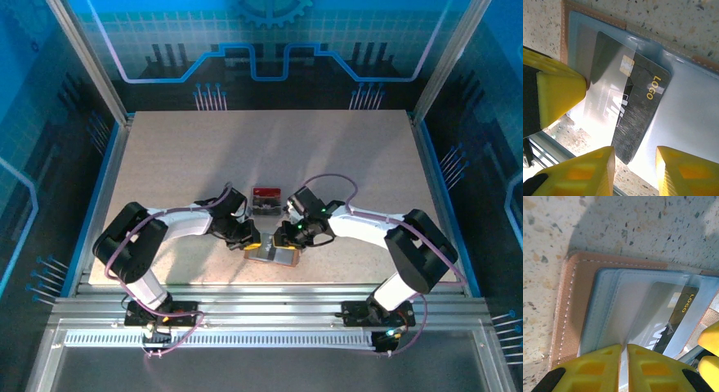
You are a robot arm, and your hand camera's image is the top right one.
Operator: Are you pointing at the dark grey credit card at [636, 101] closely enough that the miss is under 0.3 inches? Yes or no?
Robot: No
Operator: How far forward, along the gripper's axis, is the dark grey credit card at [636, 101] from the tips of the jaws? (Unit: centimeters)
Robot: 2.5 centimeters ahead.
